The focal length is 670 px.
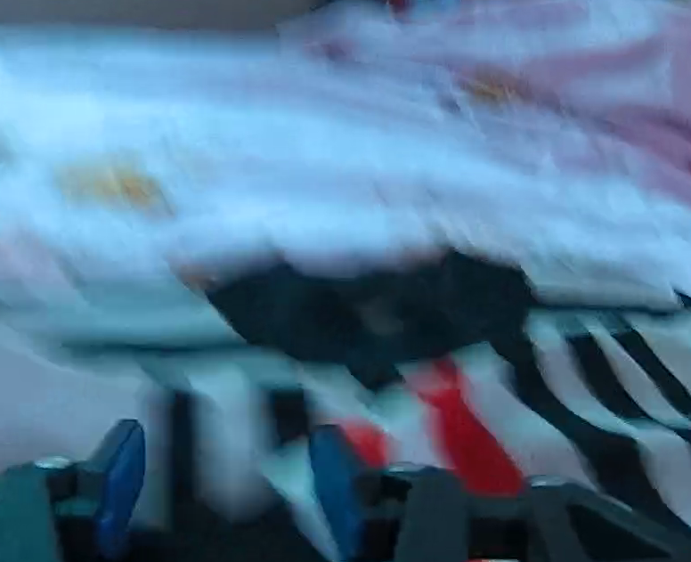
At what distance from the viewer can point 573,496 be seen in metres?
0.096

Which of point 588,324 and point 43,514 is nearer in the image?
point 43,514

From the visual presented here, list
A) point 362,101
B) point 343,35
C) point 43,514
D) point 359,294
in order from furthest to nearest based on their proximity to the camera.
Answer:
point 343,35 > point 362,101 > point 359,294 > point 43,514

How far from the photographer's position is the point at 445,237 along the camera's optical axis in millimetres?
387

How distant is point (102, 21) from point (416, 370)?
148.4cm

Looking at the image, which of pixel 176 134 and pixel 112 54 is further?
pixel 112 54

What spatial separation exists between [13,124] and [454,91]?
49.0 centimetres

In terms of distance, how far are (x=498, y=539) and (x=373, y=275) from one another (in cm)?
22.8

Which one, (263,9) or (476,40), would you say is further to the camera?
(263,9)

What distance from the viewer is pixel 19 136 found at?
16.86 inches

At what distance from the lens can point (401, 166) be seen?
50.3 centimetres

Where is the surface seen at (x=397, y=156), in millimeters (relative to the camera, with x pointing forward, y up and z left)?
(529, 99, -43)

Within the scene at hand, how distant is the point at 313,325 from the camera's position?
265mm

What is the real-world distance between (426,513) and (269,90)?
0.637 meters

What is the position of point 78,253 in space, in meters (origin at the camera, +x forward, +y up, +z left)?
(0.294, 0.013, 0.124)

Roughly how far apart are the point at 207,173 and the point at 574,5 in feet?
1.739

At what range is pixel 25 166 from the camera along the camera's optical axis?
0.380 meters

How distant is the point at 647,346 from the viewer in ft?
0.977

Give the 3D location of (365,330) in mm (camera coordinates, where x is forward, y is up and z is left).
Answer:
(269, -20, -8)

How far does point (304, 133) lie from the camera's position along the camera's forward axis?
0.545 meters

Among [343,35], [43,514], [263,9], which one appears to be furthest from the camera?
[263,9]

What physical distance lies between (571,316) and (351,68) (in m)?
0.656

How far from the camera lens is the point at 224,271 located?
0.981ft
